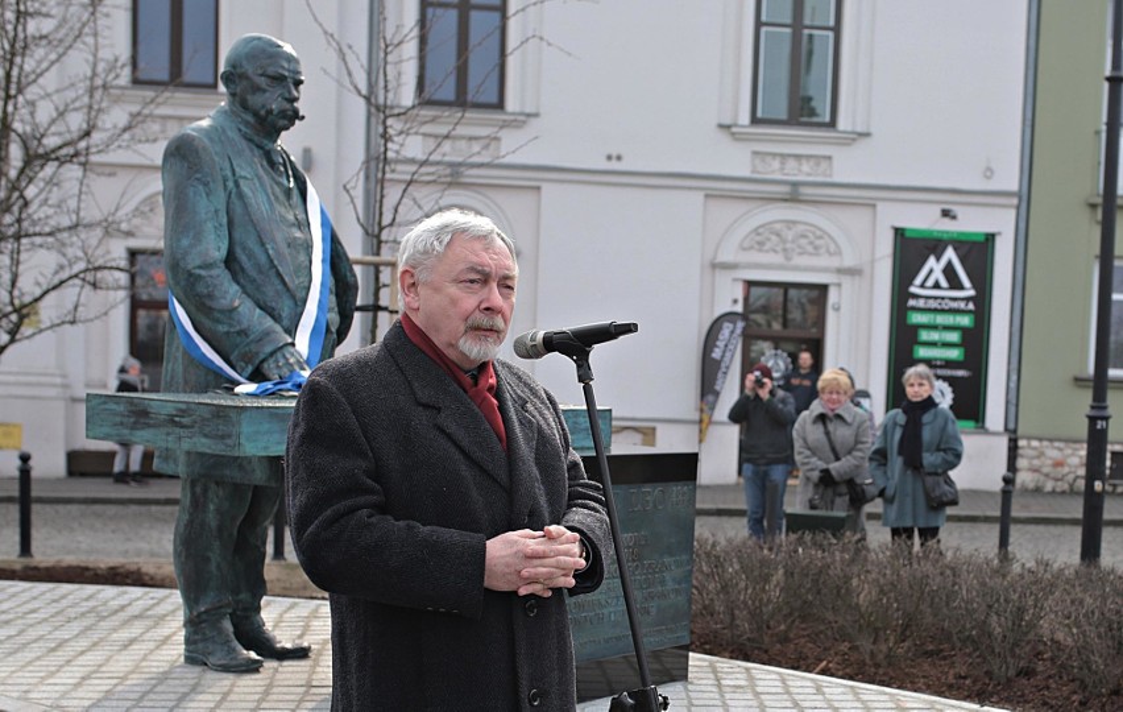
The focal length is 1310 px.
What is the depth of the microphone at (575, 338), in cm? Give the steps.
Edges: (513, 345), (638, 331)
True span across the view ≈ 27.4 cm
Span in pixels = √((638 - 513)² + (345 - 331)²) = 126 px
Distance from the camera = focal length · true span / span in pixels = 1310 · 27.4 / 126 = 284.9 cm
